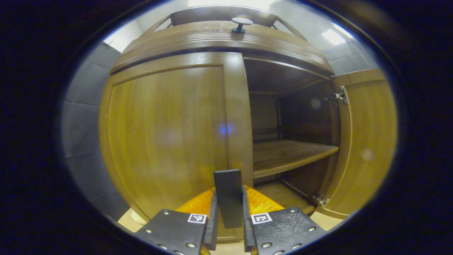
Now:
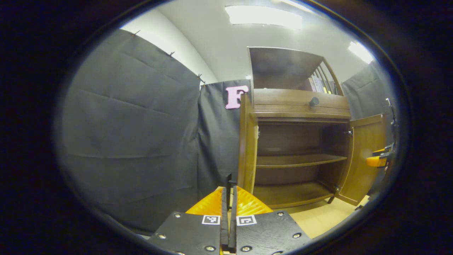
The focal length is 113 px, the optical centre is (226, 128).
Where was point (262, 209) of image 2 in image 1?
on the gripper
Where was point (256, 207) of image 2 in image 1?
on the gripper
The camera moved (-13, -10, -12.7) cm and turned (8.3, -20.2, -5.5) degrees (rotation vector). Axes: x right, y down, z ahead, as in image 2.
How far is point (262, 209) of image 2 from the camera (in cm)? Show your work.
In image 1: it moves with the camera, so can't triangulate
Depth ≈ 6.6 cm
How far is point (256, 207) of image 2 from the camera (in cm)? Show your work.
In image 1: it moves with the camera, so can't triangulate
Depth ≈ 7.1 cm
